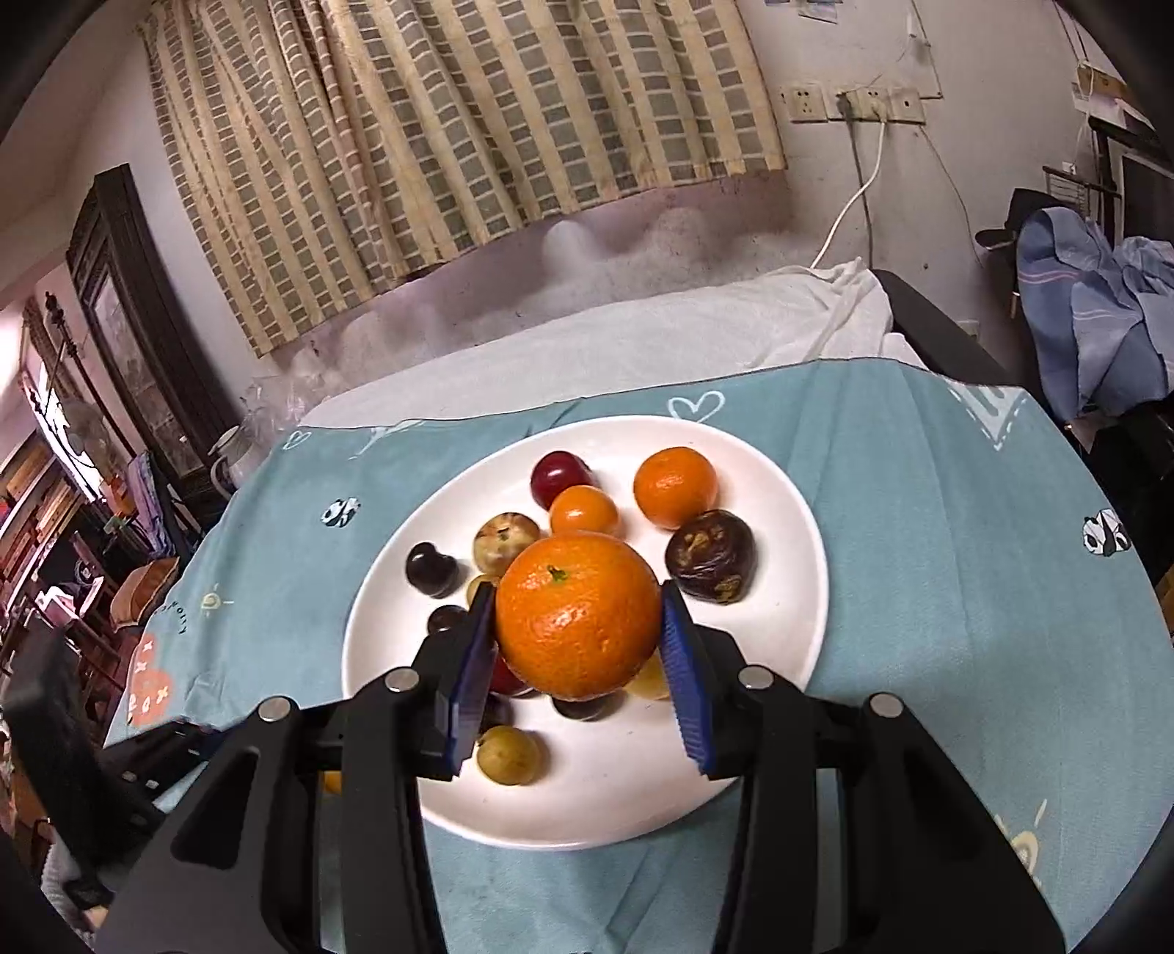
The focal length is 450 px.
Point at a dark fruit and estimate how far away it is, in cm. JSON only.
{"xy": [711, 558], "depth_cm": 19.7}
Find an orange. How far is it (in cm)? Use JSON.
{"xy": [580, 597], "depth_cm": 9.9}
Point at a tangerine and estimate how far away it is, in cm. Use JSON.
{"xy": [580, 508], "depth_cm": 24.0}
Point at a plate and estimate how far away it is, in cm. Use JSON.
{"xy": [621, 776], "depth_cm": 15.6}
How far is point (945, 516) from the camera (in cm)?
16.4
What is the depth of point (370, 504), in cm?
38.3
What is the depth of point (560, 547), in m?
0.11
